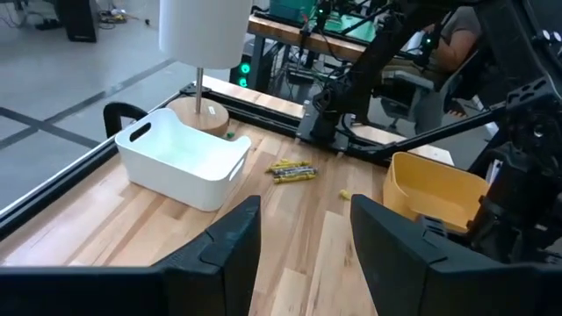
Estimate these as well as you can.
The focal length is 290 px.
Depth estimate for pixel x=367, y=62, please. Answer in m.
0.541m
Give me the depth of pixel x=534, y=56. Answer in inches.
12.1in
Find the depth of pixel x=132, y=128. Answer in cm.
48.5cm
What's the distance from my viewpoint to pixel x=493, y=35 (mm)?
337mm
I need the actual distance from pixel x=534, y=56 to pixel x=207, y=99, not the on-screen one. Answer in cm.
60.5cm
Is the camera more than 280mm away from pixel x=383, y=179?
yes
